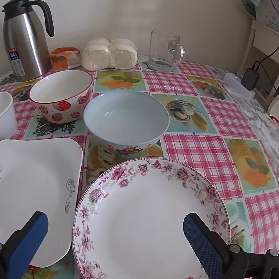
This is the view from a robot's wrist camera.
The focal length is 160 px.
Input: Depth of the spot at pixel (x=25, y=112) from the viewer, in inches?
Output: Approx. 11.1 in
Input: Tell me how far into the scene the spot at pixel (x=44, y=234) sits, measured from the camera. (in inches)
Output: Approx. 3.1 in
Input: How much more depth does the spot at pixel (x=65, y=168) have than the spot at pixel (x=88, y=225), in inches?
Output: Approx. 1.5 in
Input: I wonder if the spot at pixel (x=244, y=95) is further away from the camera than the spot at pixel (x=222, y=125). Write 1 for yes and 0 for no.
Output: 1
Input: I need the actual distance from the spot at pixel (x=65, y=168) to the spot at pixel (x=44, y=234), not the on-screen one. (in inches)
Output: Approx. 4.7 in
